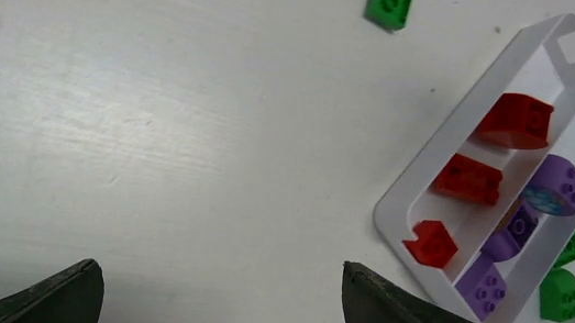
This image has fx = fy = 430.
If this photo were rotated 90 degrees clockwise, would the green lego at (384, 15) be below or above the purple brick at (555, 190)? Above.
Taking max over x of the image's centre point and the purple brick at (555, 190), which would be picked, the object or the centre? The object.
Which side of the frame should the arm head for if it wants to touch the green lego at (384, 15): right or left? Right.
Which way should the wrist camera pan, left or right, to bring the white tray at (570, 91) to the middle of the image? Right.
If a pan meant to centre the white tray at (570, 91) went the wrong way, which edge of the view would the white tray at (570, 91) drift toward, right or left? Right.
